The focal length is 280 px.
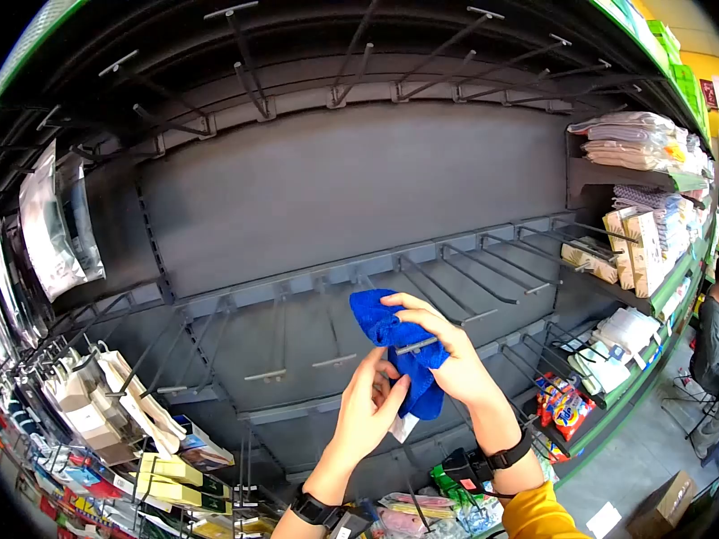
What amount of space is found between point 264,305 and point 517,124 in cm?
61.5

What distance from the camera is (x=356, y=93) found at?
0.34m

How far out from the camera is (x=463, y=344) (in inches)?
9.33

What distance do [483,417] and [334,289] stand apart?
0.30 m

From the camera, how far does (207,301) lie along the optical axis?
1.345ft

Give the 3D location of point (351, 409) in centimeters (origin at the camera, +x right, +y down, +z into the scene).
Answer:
(-1.0, 14.4, 26.1)

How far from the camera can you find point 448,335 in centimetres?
23.8

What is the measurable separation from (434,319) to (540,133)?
20.98 inches

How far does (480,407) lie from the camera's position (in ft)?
0.76

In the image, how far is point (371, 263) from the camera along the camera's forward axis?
446 mm

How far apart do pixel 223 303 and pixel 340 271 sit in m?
0.20

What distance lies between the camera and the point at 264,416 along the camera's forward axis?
0.52 meters

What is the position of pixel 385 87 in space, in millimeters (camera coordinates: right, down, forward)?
(36, -270, 345)

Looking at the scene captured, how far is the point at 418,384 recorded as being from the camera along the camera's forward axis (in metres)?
0.26

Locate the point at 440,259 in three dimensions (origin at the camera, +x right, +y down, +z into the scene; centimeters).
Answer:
(14.0, -1.8, 46.8)

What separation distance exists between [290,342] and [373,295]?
25.9 centimetres

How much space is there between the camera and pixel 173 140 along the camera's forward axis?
0.31 metres

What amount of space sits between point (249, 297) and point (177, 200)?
20.6cm
